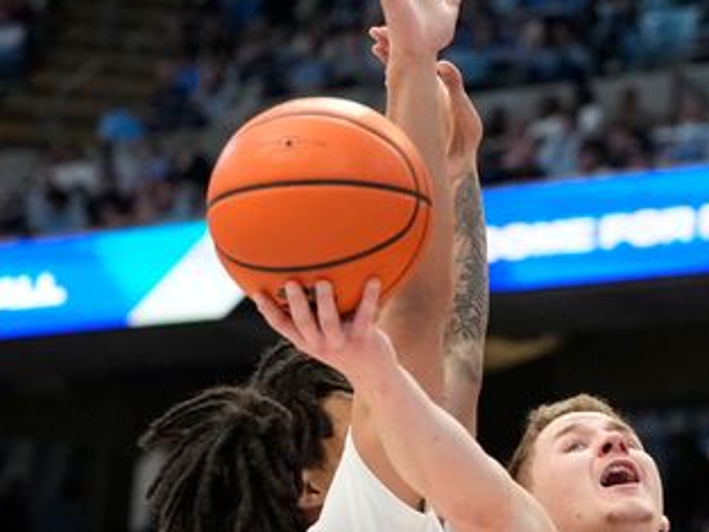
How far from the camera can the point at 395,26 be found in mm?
4112

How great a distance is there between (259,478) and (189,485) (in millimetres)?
118

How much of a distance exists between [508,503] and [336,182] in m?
0.51

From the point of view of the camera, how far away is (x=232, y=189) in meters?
3.76

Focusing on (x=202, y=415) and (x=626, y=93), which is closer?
(x=202, y=415)

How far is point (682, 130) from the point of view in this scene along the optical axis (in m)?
19.0

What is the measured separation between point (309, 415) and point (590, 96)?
57.5 ft

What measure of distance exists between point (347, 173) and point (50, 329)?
16.9 meters

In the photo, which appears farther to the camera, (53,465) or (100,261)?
(53,465)

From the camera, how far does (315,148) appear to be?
12.3 ft

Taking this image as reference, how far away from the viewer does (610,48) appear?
22359 millimetres

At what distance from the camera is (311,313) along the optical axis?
364cm

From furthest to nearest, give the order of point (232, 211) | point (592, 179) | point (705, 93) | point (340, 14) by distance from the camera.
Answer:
point (340, 14) > point (705, 93) > point (592, 179) > point (232, 211)

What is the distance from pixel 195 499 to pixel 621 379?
1883 centimetres

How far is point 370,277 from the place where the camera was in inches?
145

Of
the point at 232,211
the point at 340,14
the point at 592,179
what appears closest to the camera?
the point at 232,211

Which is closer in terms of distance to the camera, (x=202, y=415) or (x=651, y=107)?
(x=202, y=415)

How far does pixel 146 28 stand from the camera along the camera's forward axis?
2834cm

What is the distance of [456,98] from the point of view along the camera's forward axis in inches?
175

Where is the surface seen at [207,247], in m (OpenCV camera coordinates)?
(-1.03, -0.13, 18.96)

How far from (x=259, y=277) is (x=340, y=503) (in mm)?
353

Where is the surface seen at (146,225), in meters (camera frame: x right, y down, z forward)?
(-1.53, -0.30, 19.84)

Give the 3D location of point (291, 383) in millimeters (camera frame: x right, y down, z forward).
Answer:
(-101, 188, 4270)
